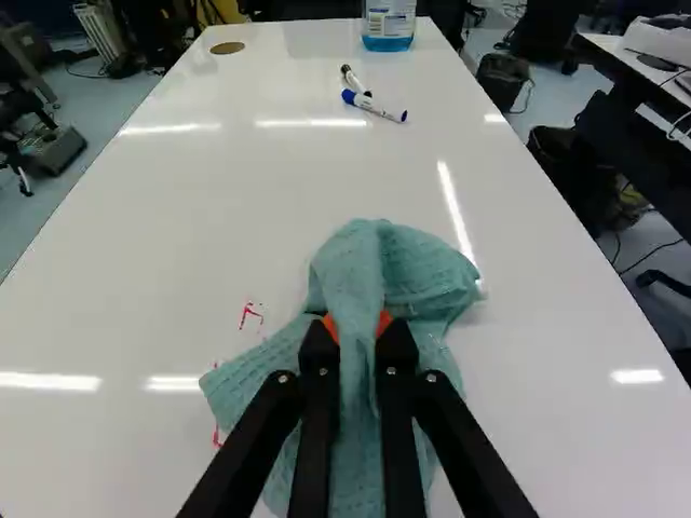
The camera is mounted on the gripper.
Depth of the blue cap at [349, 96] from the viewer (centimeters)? 41.3
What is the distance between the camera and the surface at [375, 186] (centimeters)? 31.0
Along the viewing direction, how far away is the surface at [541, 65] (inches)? 99.9
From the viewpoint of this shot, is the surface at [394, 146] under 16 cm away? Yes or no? No
